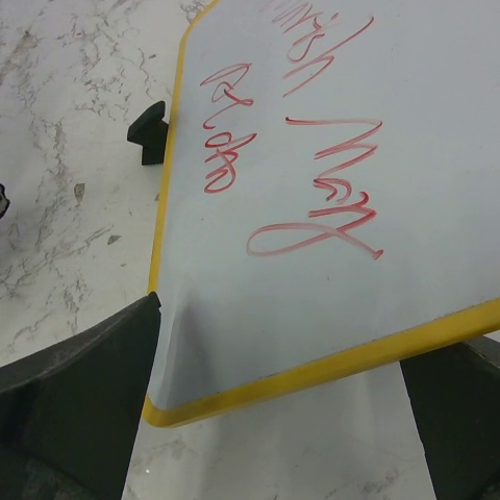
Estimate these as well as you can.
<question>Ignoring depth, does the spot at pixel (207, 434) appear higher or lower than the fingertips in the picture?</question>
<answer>Lower.</answer>
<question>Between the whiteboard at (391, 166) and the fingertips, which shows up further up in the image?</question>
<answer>The whiteboard at (391, 166).</answer>
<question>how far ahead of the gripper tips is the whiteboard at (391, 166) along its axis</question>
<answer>2.8 cm.</answer>
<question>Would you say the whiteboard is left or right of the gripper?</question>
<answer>Right.</answer>
